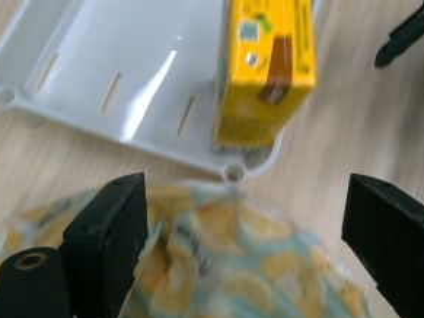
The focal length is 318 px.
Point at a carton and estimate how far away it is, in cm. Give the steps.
Position in the image: (267, 66)
Edges: (225, 74), (315, 74)
Span in the image = 315 − 225 = 90 px
True span ≈ 4.1 cm
Depth = focal length × true span ÷ span in the image = 318 × 4.1 ÷ 90 = 14.5 cm
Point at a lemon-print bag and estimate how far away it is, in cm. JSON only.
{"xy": [231, 291], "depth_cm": 17.2}
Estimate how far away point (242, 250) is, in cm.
18.3
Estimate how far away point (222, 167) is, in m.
0.223
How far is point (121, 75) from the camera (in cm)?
25.7
